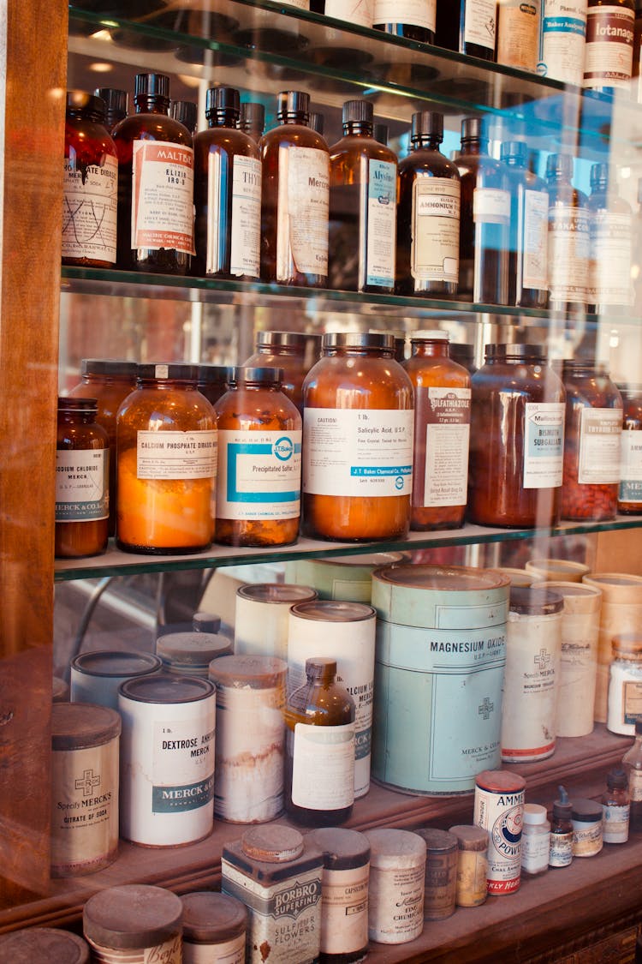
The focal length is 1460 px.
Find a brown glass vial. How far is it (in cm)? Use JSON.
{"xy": [357, 440], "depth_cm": 140.3}
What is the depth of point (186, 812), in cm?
135.5
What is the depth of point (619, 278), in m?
1.66
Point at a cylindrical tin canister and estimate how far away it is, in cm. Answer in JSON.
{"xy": [438, 675], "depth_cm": 150.2}
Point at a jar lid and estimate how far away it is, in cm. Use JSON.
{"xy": [132, 917], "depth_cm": 123.7}
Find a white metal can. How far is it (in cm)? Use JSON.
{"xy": [351, 663], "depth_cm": 147.4}
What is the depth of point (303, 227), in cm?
140.2
